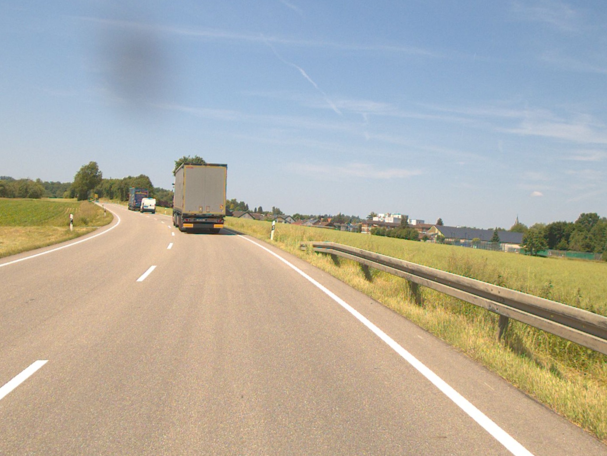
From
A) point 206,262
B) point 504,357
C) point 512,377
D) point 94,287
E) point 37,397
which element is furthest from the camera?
point 206,262

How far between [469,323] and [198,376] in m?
4.15

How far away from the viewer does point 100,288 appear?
44.4ft

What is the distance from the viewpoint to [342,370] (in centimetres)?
701

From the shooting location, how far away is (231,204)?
40.3 meters

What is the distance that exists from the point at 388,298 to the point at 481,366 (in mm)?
5218

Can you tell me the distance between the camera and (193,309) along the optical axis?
10884 mm

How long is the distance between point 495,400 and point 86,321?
19.2 feet

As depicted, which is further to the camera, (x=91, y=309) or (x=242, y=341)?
(x=91, y=309)

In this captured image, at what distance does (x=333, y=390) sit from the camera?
6152mm

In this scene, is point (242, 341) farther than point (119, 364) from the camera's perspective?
Yes

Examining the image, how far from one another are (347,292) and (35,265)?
29.9ft

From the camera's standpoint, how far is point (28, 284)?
46.0 ft

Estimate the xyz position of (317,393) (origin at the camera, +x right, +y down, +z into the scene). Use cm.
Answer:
(11, 134, 607)

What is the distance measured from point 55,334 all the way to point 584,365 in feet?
22.3

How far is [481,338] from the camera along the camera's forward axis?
8.54 metres

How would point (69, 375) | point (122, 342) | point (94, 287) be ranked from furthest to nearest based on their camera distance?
1. point (94, 287)
2. point (122, 342)
3. point (69, 375)

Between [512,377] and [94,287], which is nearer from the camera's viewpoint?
[512,377]

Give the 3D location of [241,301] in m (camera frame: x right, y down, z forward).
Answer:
(-1.07, 1.20, 12.13)

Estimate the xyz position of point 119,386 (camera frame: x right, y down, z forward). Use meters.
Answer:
(-1.62, 1.33, 6.18)

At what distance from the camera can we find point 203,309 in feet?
35.9

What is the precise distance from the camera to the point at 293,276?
16.8 meters

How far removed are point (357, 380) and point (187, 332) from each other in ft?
9.89
